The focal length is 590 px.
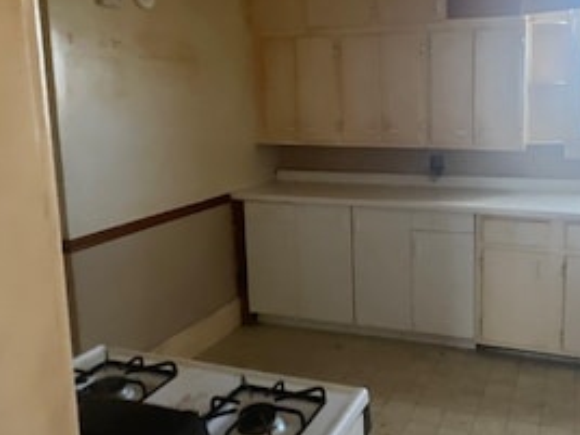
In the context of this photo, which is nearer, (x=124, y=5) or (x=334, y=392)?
(x=334, y=392)

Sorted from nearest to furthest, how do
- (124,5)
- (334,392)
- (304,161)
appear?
1. (334,392)
2. (124,5)
3. (304,161)

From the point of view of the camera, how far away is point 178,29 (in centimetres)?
317

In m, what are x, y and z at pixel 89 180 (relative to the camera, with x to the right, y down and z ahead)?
(-0.84, -0.17, 2.78)

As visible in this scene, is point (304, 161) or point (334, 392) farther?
point (304, 161)

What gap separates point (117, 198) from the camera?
2928 mm

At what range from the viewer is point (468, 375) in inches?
117

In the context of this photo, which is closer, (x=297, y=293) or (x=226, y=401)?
(x=226, y=401)

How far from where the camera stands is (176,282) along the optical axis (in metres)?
3.34

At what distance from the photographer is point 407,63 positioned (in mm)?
3287

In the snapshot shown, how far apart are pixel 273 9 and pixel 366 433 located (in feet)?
9.34

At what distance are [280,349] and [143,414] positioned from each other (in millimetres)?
2499

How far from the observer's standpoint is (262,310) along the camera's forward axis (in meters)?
3.78

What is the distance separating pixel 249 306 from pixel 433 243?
1267mm

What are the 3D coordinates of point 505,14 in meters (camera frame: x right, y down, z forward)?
(1.21, -1.14, 3.08)

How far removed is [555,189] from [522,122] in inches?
19.4

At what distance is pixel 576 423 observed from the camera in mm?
2479

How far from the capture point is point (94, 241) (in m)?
2.82

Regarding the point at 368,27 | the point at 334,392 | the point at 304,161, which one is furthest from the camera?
the point at 304,161

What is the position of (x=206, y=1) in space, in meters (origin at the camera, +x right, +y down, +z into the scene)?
(-0.44, -1.21, 3.35)

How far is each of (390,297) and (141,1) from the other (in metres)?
2.00

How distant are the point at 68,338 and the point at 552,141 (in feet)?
10.4

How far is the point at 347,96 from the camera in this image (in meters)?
3.52
